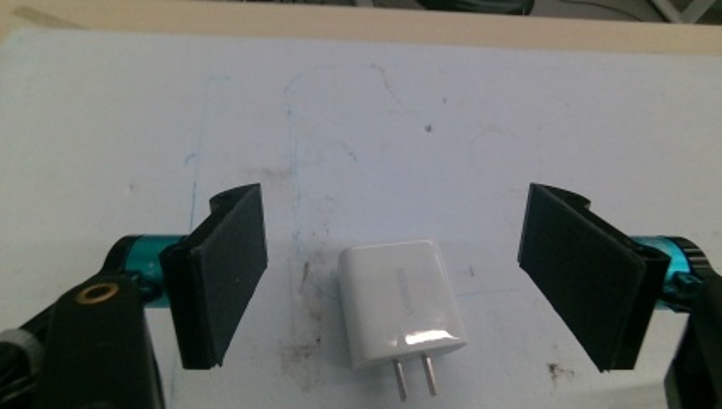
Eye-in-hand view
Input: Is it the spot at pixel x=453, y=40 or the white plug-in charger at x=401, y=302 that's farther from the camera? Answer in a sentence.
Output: In this photo, of the spot at pixel x=453, y=40 and the white plug-in charger at x=401, y=302, the more distant one is the spot at pixel x=453, y=40.
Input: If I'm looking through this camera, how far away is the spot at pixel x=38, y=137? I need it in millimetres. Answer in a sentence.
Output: The range from the camera to the spot at pixel x=38, y=137 is 207 millimetres.
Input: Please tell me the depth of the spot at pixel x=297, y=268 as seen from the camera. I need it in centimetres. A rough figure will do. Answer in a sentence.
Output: The camera sees the spot at pixel x=297, y=268 at a depth of 19 centimetres.
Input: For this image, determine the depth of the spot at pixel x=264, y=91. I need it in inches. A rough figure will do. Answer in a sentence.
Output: The distance from the camera to the spot at pixel x=264, y=91 is 10 inches.
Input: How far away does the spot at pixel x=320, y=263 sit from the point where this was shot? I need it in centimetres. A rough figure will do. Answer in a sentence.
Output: Measured from the camera, the spot at pixel x=320, y=263 is 19 centimetres away.
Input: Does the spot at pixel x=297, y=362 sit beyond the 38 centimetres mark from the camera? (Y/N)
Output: N
